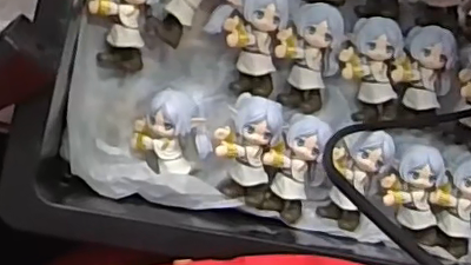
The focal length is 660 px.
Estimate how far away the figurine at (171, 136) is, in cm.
37.0
